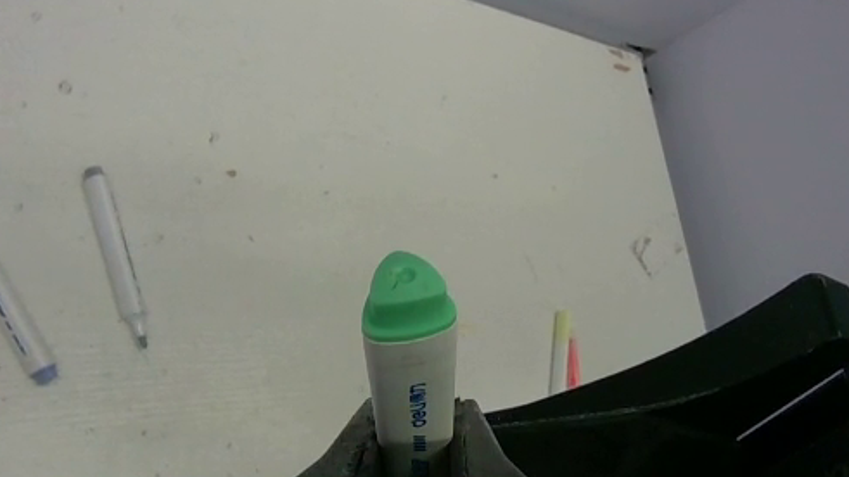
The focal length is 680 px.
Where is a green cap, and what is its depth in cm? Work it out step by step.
Location: (410, 305)
Edges: (408, 253), (408, 339)
Size in pixels = 339 − 253 = 86 px
Real size ≈ 1.2 cm
Depth = focal length × real size ÷ size in pixels = 680 × 1.2 ÷ 86 = 9.5 cm
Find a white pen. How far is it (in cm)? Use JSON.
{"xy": [26, 339], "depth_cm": 35.3}
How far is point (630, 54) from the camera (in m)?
0.828
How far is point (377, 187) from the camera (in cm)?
53.4
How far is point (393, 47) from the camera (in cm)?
58.3
